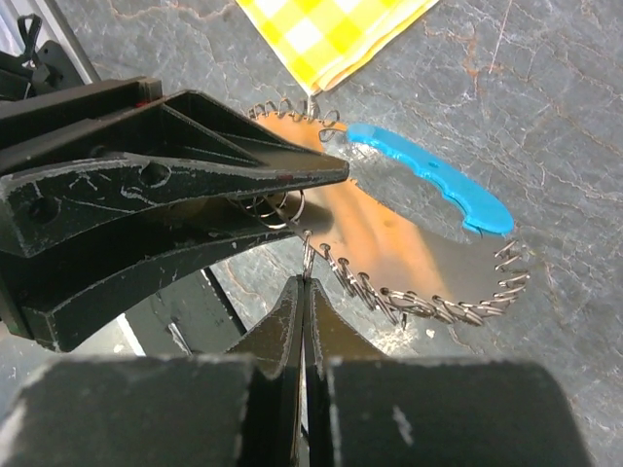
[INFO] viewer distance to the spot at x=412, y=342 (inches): 13
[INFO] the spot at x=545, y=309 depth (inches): 11
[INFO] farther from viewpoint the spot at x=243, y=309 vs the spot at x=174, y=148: spot at x=243, y=309
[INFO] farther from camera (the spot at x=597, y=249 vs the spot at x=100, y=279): spot at x=597, y=249
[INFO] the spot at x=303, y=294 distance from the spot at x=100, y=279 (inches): 3
